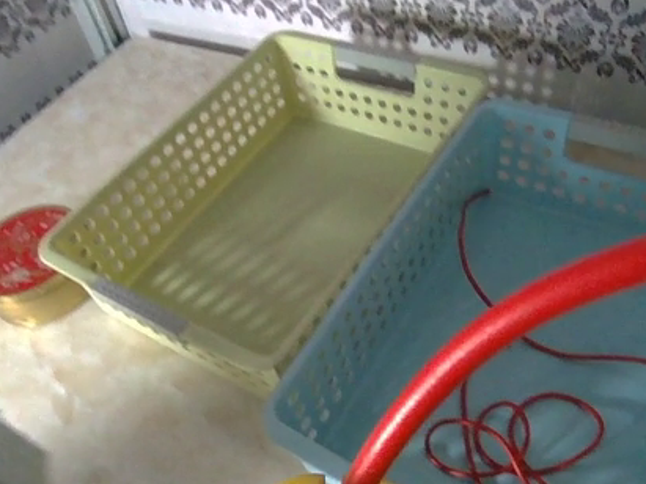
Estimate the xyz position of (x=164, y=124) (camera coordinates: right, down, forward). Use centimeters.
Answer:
(-16.3, -12.0, 64.2)

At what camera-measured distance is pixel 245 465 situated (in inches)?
15.03

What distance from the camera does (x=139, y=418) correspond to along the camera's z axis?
416mm

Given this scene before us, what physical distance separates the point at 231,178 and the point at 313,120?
0.103m

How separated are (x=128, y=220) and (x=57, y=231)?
60 mm

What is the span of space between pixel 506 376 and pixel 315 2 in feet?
1.406

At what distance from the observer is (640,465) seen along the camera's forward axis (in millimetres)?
342

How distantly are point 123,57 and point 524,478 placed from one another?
648 millimetres

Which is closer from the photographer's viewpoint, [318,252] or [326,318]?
[326,318]

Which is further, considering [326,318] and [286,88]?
[286,88]

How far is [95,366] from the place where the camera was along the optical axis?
1.480 ft

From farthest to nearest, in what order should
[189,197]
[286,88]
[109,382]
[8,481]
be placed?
[286,88] → [189,197] → [109,382] → [8,481]

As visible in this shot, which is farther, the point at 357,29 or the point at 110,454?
the point at 357,29

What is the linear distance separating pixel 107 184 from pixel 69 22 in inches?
16.87

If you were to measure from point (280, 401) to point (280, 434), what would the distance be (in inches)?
0.73

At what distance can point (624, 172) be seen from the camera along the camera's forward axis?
0.425 metres

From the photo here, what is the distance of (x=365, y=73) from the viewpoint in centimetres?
53.7

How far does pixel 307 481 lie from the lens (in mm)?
86

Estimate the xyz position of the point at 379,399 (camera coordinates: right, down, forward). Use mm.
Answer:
(37, 102, 395)

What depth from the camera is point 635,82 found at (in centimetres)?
51.9

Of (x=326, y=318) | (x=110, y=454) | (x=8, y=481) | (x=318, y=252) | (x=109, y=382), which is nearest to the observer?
(x=8, y=481)

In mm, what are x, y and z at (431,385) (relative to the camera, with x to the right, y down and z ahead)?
(11, 15, 65)

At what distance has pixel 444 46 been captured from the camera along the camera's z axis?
1.946 feet
